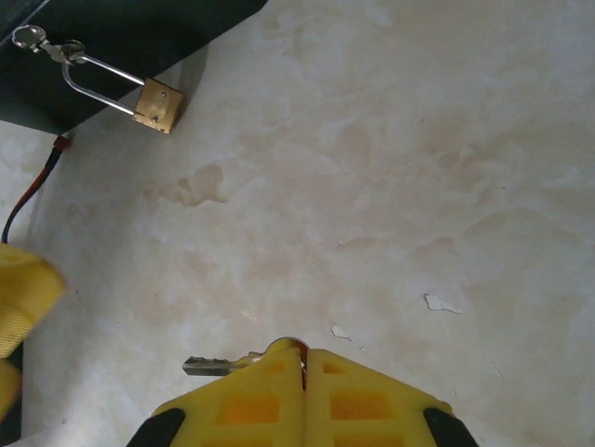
Measure how far the dark painted box located at x=139, y=26 and pixel x=515, y=234 are from each other. Answer in a sentence.
Between the dark painted box located at x=139, y=26 and pixel x=515, y=234, the distance is 23.6 cm.
Measure how far pixel x=54, y=158 and the beige marbled table located at x=422, y=168 are from each other. Answer in a sentence.
Between pixel x=54, y=158 and the beige marbled table located at x=422, y=168, the distance is 30.5 cm.
Measure how far pixel x=159, y=235 and pixel x=305, y=78 are from each other. Answer in a sentence.
Between pixel x=159, y=235 and pixel x=305, y=78, the distance is 14.6 cm.
Measure how far pixel x=333, y=231 and pixel x=323, y=216 are from each other. Answer in a sentence.
Between pixel x=333, y=231 and pixel x=323, y=216, the distance is 1.0 cm.
How far away does the beige marbled table located at x=422, y=168 sit from the point where this was shot? Answer in a sentence.
The beige marbled table located at x=422, y=168 is at a depth of 17.9 cm.
When you look at this photo, can you tell me which of the two, pixel x=333, y=231 or pixel x=54, y=158, is positioned farther away from the camera that took it? Answer in a sentence.
Comparing pixel x=54, y=158 and pixel x=333, y=231, the more distant object is pixel x=54, y=158.
